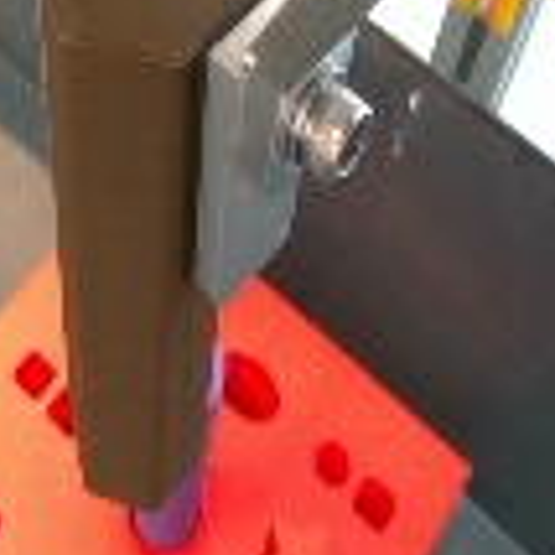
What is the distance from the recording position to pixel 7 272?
0.493 m

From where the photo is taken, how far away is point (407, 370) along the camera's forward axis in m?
0.483

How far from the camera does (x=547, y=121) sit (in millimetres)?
486

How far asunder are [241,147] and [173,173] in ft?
0.041

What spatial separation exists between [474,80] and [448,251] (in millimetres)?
85

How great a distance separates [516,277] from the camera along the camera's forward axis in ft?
1.372

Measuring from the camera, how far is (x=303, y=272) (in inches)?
19.72

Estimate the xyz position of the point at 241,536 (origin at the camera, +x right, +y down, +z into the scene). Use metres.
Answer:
(-0.018, 0.094, 0.392)

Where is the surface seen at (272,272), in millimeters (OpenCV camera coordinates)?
(-5, -2, 519)

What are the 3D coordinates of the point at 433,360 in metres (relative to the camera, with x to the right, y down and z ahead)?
(0.083, 0.035, 0.468)

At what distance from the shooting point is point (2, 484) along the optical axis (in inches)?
14.85

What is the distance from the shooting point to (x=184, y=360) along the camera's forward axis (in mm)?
155

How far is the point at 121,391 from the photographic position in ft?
0.517

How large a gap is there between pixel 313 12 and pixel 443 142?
312 millimetres

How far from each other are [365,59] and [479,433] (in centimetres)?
16.6

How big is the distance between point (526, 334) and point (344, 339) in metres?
0.111

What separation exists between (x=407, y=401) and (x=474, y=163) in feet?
0.418

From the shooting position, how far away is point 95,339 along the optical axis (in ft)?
0.491
